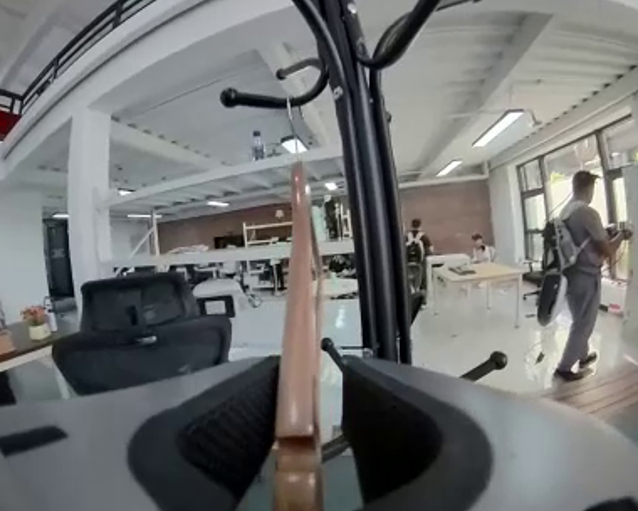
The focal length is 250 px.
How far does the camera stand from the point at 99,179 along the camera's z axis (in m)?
1.559

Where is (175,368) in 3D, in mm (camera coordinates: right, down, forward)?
(-433, 355, 681)

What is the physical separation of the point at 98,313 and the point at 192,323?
0.269 metres

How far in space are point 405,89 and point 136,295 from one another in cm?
302.1

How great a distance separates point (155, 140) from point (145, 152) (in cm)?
20.3

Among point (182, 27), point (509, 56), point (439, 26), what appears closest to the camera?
point (182, 27)

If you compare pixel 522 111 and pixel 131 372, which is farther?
pixel 522 111

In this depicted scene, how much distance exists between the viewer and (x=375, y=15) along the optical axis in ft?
3.672

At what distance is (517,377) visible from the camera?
1.937 metres

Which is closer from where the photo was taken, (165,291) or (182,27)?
(165,291)

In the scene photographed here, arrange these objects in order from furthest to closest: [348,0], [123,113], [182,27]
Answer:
[123,113]
[182,27]
[348,0]

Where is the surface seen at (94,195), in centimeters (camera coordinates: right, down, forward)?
(-172.2, -43.4, 151.0)

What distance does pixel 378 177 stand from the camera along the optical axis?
0.233 m

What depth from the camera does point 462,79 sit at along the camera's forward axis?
7.183 feet

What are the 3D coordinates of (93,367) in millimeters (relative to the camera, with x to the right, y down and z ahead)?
(-628, 330, 538)

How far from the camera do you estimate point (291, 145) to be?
2.861m

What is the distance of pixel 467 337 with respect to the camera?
2.981 m

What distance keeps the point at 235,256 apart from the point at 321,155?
2.214ft

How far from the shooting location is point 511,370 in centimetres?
207.2

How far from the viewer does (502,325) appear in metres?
3.091

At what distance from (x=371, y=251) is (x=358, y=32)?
23.2 cm

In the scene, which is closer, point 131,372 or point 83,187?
point 131,372

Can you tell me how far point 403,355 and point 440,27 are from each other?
2.333 metres
